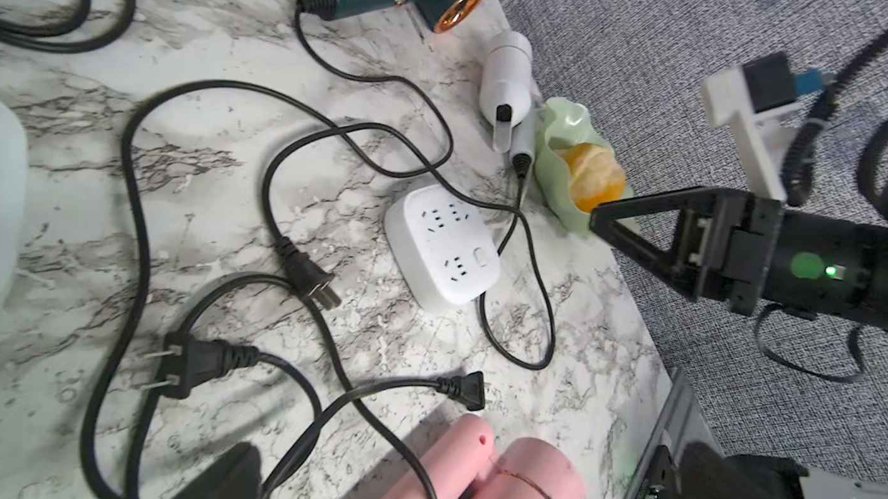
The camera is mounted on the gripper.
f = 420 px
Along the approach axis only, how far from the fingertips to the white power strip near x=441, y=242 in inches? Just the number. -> 9.2
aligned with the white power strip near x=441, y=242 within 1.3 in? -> no
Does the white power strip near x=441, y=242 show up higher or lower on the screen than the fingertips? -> higher
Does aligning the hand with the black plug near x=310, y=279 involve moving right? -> no
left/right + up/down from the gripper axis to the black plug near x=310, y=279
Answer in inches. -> left by 3.6, down by 2.3
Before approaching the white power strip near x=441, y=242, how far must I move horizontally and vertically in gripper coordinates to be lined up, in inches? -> left by 0.6, down by 3.1
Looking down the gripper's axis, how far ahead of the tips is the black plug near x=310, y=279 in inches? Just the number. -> 6.0
